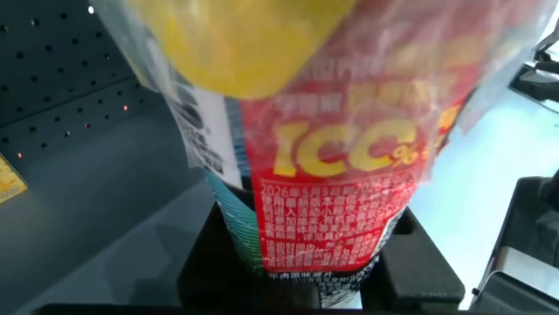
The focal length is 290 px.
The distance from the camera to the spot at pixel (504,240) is 38.7 cm.
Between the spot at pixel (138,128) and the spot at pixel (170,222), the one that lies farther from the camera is the spot at pixel (138,128).
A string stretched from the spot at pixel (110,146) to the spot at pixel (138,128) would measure 4.2 cm.
